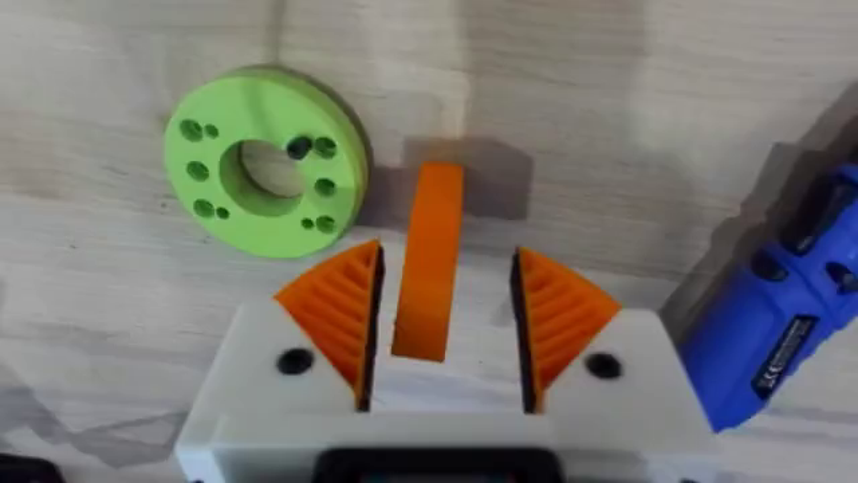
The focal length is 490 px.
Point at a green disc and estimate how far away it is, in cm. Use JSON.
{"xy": [260, 105], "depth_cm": 20.0}
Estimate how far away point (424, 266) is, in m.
0.18
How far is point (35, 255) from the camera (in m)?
0.28
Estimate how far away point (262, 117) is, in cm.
20.2
